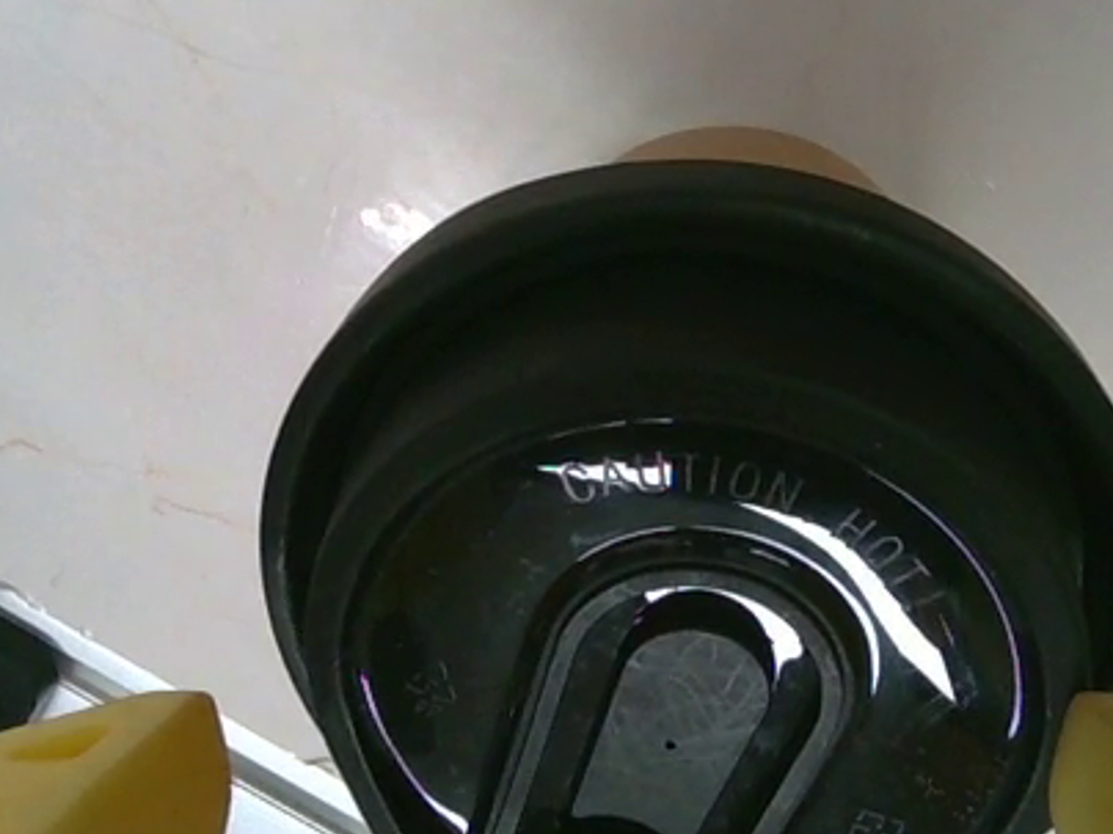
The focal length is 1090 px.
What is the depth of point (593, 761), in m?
0.099
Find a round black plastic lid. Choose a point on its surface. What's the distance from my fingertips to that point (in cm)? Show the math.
Where the fingertips would meet: at (644, 747), depth ≈ 9.4 cm
Round black plastic lid: at (717, 499), depth ≈ 8.7 cm
Forward = object depth − fingertip depth = 8.7 − 9.4 = -0.7 cm
Right of the fingertips ≈ 0.6 cm
Down from the fingertips ≈ -2.2 cm
Total distance = √(forward² + right² + down²) = √((-0.7)² + 0.6² + (-2.2)²) = 2.4 cm
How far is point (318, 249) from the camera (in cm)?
19.6
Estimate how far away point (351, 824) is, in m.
0.258
